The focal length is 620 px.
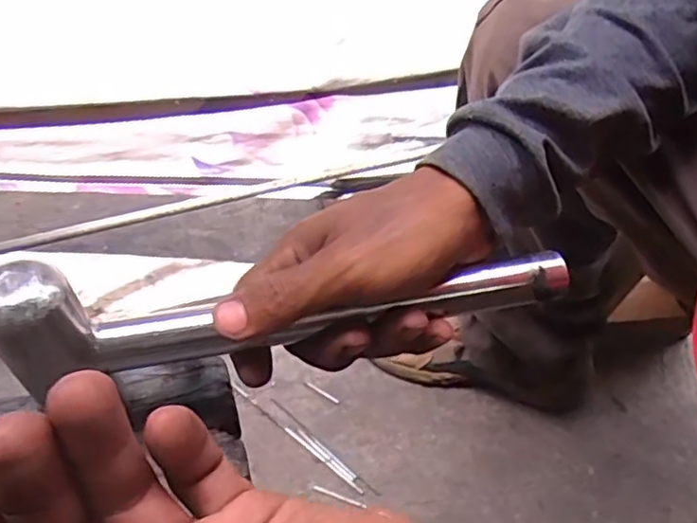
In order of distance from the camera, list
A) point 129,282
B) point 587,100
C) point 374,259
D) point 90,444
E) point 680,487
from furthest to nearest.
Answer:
point 129,282, point 680,487, point 587,100, point 374,259, point 90,444

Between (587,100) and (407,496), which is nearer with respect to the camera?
(587,100)

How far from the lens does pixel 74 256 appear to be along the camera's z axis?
0.879m

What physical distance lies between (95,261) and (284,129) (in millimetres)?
351

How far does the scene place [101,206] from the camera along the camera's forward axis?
94.0 cm

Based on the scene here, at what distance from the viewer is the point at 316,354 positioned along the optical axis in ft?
0.971

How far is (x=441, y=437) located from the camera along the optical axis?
726 mm

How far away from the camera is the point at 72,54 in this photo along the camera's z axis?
836mm

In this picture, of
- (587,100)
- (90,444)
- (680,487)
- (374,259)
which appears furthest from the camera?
(680,487)

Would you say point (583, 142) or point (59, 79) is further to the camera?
point (59, 79)

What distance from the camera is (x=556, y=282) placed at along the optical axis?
12.07 inches

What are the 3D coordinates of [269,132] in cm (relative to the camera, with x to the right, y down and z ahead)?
(-9.2, -15.1, 73.5)

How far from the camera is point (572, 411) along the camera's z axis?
2.417ft

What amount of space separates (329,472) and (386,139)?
1.272ft

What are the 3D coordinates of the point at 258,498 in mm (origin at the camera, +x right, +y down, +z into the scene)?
(-27, 72, 190)

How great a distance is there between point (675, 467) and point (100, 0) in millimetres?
852

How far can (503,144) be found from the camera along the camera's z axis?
0.933ft

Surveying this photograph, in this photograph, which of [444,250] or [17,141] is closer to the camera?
[444,250]

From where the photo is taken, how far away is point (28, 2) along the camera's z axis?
0.757 metres

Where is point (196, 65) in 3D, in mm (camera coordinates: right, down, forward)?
(-223, -288, 927)

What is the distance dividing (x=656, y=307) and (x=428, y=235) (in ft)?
1.936

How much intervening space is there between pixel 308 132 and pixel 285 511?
598 mm

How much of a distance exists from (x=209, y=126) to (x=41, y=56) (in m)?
0.284
